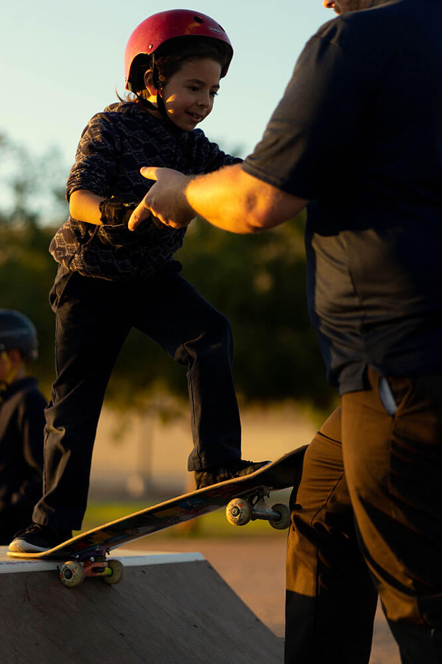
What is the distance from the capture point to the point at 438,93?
15.9 ft

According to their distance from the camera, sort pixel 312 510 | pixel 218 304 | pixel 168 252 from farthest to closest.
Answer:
1. pixel 218 304
2. pixel 168 252
3. pixel 312 510

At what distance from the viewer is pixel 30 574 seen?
26.2ft

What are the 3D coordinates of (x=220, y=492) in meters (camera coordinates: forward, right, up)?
(7.41, 0.00, -0.73)

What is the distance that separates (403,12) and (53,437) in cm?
390

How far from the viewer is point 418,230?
15.6 ft

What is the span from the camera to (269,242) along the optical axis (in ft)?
137

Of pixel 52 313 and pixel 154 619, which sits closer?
pixel 154 619

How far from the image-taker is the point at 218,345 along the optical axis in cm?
780

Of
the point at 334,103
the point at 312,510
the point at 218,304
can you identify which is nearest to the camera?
the point at 334,103

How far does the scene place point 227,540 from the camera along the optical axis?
1276 inches

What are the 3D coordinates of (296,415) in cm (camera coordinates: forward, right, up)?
(4372, 204, -225)

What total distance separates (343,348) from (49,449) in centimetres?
355

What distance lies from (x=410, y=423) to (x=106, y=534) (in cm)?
369

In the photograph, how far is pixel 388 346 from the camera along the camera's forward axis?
4699mm

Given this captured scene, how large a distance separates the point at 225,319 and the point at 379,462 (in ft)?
10.8

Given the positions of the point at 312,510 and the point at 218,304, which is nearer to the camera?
the point at 312,510

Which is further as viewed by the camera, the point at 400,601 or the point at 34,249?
the point at 34,249

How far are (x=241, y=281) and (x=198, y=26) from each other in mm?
32580

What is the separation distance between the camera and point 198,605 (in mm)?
9750

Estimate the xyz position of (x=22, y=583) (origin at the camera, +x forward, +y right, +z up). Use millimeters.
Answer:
(7852, -965, -1223)

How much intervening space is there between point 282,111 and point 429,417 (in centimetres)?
99

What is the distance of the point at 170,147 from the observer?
7.93 metres
